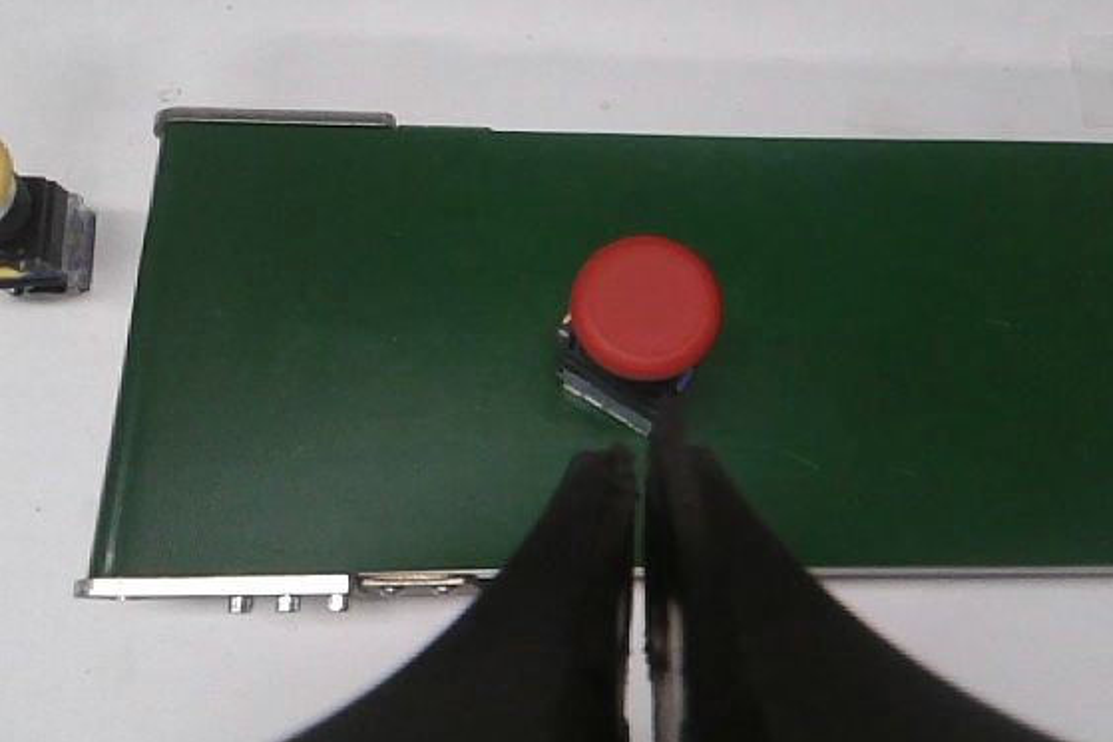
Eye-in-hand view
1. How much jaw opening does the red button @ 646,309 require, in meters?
~0.041 meters
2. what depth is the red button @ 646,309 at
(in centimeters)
~26.3 centimeters
